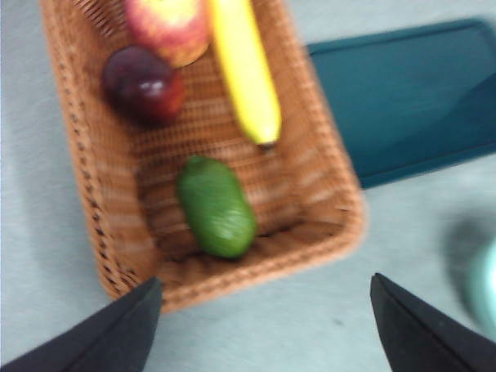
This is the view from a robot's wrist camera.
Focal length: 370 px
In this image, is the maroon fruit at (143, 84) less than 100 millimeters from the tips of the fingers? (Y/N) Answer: N
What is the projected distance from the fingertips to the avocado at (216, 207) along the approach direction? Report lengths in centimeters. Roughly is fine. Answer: Roughly 14 centimeters
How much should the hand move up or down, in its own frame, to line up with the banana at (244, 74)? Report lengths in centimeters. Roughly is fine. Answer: Up 6 centimeters
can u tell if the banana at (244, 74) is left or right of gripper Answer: Left
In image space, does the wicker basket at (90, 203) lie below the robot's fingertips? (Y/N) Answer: N
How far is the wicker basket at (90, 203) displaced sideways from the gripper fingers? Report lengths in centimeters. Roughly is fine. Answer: Left 12 centimeters
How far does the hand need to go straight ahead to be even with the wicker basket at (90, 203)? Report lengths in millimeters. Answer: Roughly 132 millimeters
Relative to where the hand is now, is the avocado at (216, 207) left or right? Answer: Left
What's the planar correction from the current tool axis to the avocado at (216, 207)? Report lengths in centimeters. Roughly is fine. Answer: Left 4 centimeters, down 3 centimeters
